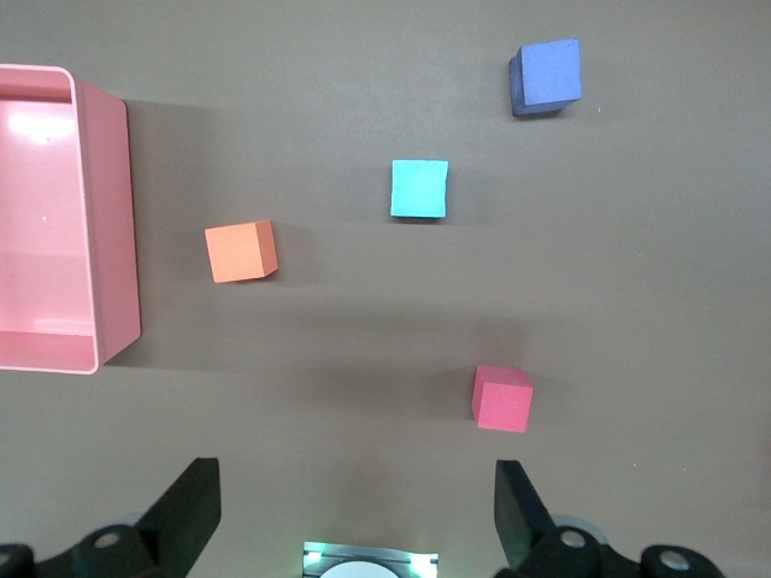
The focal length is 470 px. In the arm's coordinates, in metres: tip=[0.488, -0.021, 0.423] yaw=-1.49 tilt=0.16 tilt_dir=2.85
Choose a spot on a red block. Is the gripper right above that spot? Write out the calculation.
Red block: pixel (501, 388)
Where the gripper would land: (400, 264)
Offset right in the image: about 0.120 m
Offset up in the image: about -0.140 m
Image right, in the arm's axes = (cos(yaw), sin(yaw)) = (cos(-1.49), sin(-1.49)) = (0.081, -0.997)
Image up, in the arm's axes = (-sin(yaw), cos(yaw)) = (0.997, 0.081)
Move = offset right * image right + offset up * image up = 0.120 * (0.081, -0.997) + (-0.140) * (0.997, 0.081) = (-0.130, -0.131) m
New position = tip + move = (0.488, -0.021) + (-0.130, -0.131) = (0.358, -0.152) m
Length of the move = sqrt((-0.130)^2 + (-0.131)^2) = 0.185 m
Lined up (within 0.02 m)? 0.185 >= 0.02, so no
